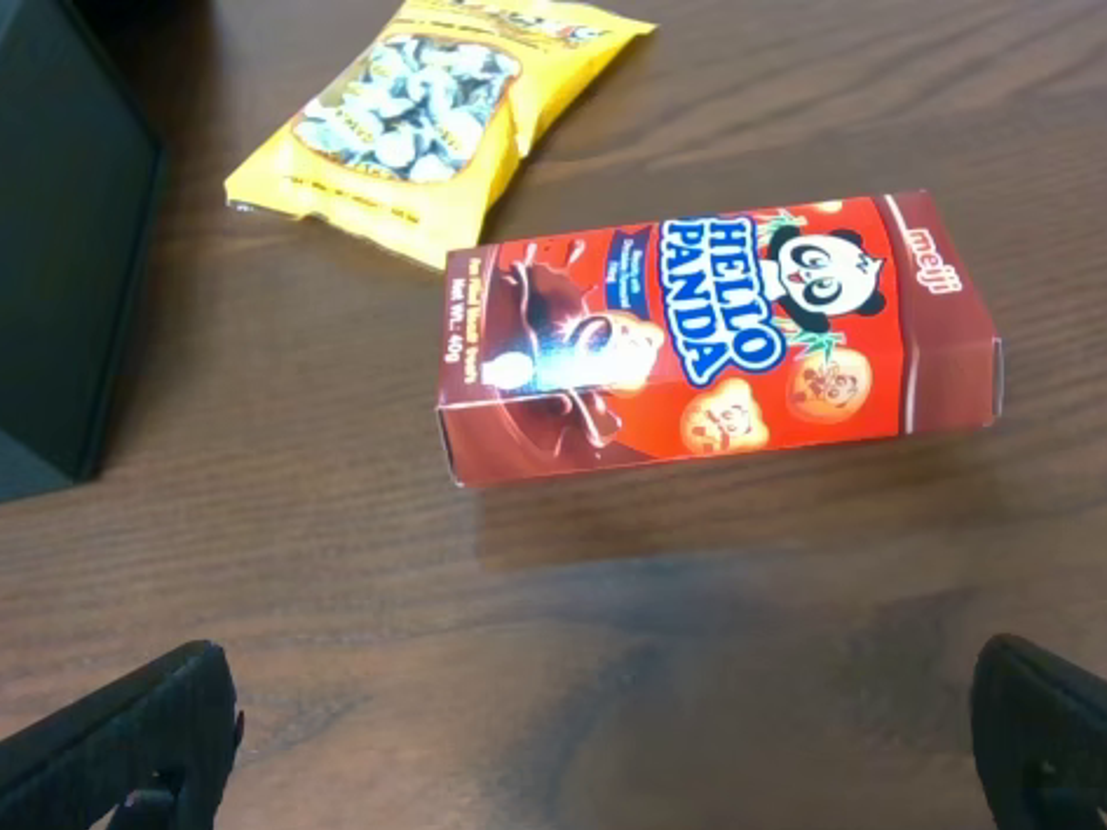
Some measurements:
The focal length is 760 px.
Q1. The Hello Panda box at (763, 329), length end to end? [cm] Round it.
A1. 14 cm or so.

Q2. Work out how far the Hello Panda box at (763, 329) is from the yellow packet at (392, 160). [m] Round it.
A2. I'd say 0.16 m.

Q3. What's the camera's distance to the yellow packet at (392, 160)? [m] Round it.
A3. Close to 0.28 m.

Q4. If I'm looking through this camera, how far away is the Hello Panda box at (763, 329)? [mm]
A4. The depth is 191 mm.

